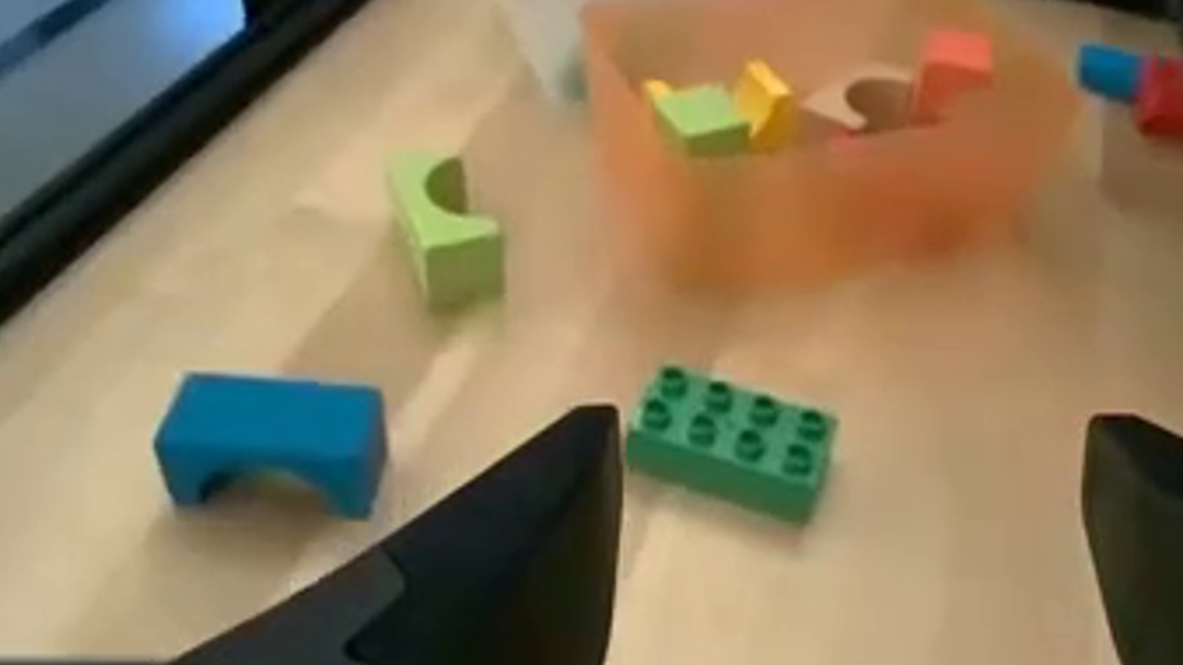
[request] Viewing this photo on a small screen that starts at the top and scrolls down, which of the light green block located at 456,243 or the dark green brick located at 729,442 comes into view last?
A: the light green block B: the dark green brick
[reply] B
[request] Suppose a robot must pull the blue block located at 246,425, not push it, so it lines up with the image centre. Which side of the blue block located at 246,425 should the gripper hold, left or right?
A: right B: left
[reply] A
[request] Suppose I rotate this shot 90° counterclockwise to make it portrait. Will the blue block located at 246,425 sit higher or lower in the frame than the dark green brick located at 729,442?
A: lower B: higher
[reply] A
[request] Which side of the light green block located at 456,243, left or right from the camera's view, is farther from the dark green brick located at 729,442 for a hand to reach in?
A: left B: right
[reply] A
